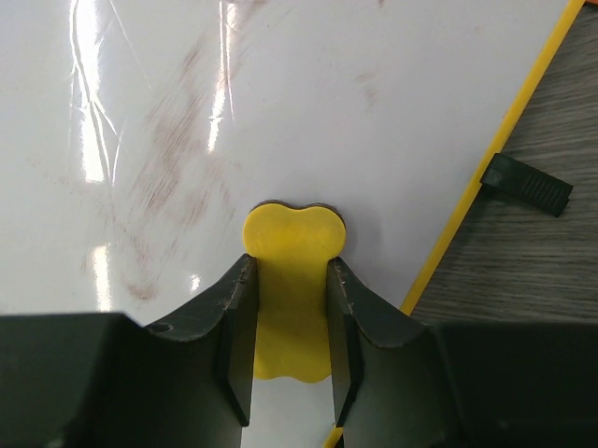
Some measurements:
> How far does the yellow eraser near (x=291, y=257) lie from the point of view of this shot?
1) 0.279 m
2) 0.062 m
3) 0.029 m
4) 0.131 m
4)
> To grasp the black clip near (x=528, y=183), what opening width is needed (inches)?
0.5 in
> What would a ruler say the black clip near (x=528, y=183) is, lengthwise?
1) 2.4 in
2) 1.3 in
2)
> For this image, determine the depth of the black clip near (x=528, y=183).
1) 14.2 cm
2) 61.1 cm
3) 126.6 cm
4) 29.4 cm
1)
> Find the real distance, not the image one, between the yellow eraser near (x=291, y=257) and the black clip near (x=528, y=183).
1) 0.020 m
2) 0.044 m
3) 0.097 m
3)
